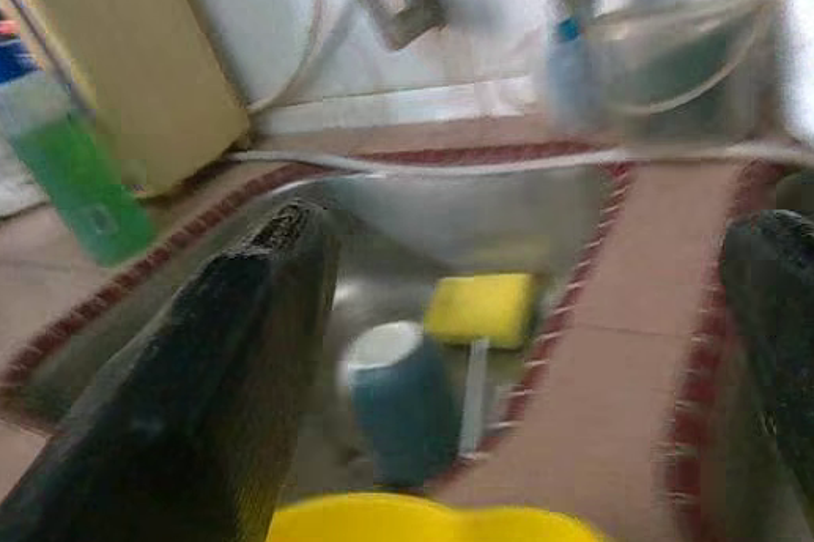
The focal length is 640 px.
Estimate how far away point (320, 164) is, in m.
0.65
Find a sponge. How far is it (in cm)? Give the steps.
Location: (471, 308)
Opposite edges: (427, 311), (531, 311)
Span in the image = 531 − 427 = 104 px
Real span ≈ 9.8 cm
Distance from the camera = focal length × real span ÷ span in the image = 640 × 9.8 ÷ 104 = 60.3 cm
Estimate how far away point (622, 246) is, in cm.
36.9
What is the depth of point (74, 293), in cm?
54.8
